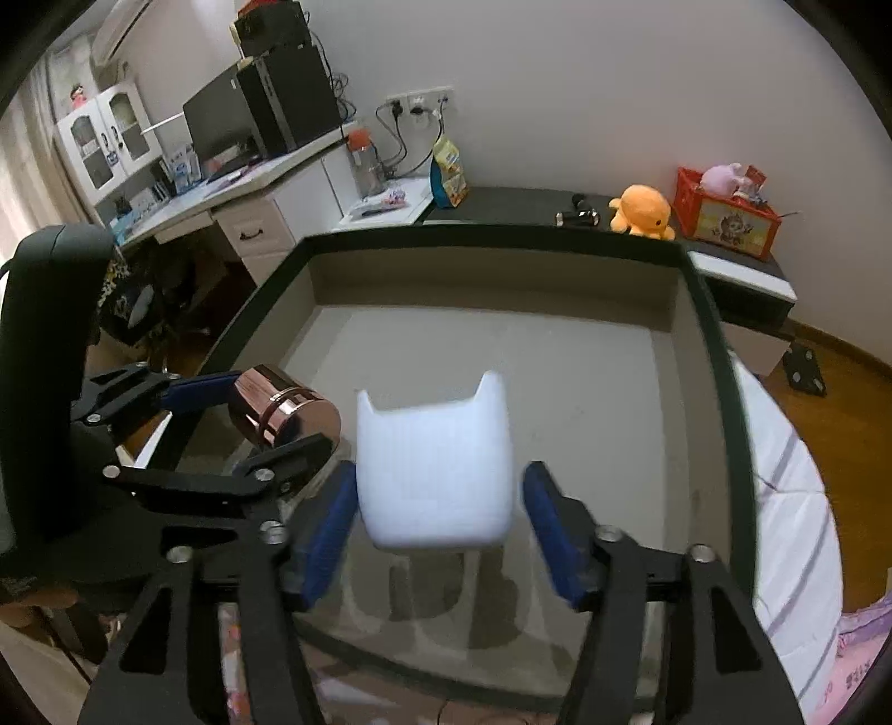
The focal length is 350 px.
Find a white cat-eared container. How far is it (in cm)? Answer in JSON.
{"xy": [435, 474], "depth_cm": 8.9}
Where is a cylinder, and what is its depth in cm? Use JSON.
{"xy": [285, 415], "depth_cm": 14.7}
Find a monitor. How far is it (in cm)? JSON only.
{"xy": [222, 130], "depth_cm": 92.4}
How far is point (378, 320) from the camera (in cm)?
24.1
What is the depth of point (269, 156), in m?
0.830
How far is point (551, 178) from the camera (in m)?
0.960
